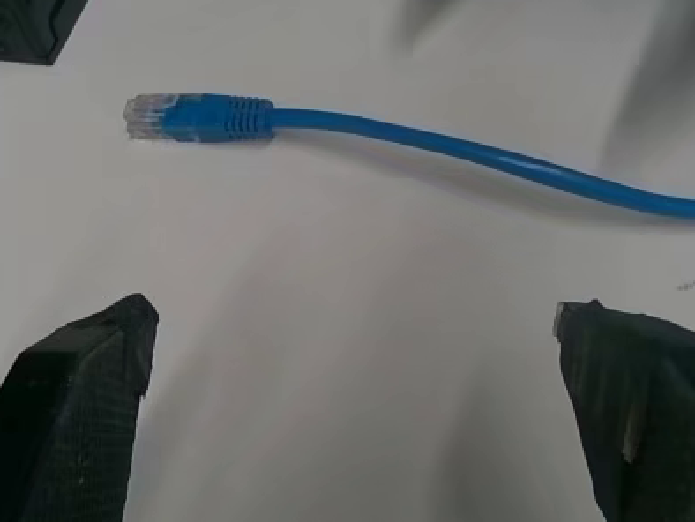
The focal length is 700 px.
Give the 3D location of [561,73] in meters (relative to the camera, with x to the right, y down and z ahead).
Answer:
(0.060, -0.053, 0.201)

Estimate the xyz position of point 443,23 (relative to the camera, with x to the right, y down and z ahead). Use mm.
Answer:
(29, -72, 211)

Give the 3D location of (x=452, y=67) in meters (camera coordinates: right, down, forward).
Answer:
(0.030, -0.056, 0.202)

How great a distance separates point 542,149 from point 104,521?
0.482 feet

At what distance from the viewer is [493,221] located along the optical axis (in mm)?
176

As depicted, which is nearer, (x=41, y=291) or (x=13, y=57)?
(x=41, y=291)

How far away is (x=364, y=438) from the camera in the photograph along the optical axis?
150 mm

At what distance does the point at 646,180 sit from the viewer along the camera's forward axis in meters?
0.182

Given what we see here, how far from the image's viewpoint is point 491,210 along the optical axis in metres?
0.177

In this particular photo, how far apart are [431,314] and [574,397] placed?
0.066m

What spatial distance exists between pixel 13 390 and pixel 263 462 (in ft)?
0.278

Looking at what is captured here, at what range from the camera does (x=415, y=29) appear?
8.29 inches

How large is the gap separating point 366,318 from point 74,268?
75mm

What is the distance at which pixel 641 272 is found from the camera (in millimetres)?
168

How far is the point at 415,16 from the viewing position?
21.3cm

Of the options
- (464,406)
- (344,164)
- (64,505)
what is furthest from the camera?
(344,164)

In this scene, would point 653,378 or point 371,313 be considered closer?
point 653,378

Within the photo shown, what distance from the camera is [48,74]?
210 millimetres

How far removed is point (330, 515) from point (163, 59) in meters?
0.144

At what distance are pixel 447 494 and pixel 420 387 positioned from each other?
0.078 ft

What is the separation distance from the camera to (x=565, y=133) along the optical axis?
0.190 m

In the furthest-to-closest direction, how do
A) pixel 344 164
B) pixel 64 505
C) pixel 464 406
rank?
pixel 344 164 → pixel 464 406 → pixel 64 505

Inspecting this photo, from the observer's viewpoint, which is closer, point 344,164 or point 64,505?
point 64,505
